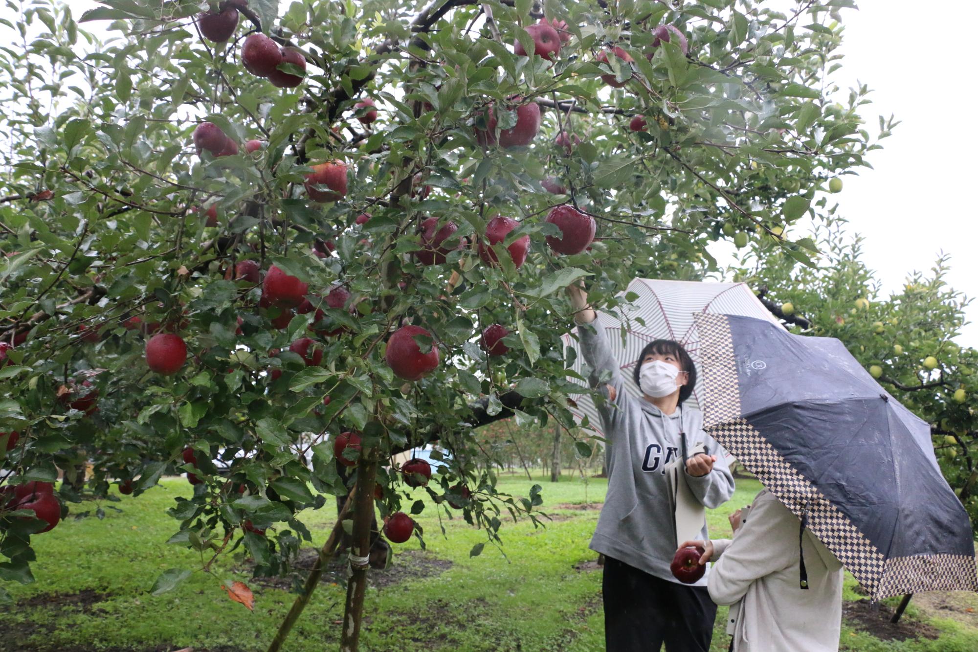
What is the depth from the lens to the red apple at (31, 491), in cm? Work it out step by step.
Edge pixels: (14, 494), (53, 485)
True size across the view ≈ 11.1 cm
Size in pixels = √((53 − 14)² + (494 − 485)²) = 40 px
Focal length ≈ 670 px
Distance from the camera = focal length × true size ÷ size in pixels = 670 × 11.1 ÷ 40 = 185.9 cm
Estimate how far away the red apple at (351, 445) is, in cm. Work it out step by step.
Edge pixels: (347, 431), (347, 466)
True size across the view ≈ 10.9 cm
Size in pixels = 466 − 431 = 35 px
Distance from the camera = focal length × true size ÷ size in pixels = 670 × 10.9 ÷ 35 = 208.7 cm
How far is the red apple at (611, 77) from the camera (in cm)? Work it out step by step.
Edge pixels: (616, 46), (616, 87)
True size across the view ≈ 9.6 cm
Size in pixels = 87 − 46 = 41 px
Distance from the camera = focal length × true size ÷ size in pixels = 670 × 9.6 ÷ 41 = 156.9 cm
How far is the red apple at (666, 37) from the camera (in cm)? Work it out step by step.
Edge pixels: (646, 54), (686, 54)
True size across the view ≈ 9.6 cm
Size in pixels = 686 − 646 = 40 px
Distance from the camera = focal length × true size ÷ size in pixels = 670 × 9.6 ÷ 40 = 160.8 cm
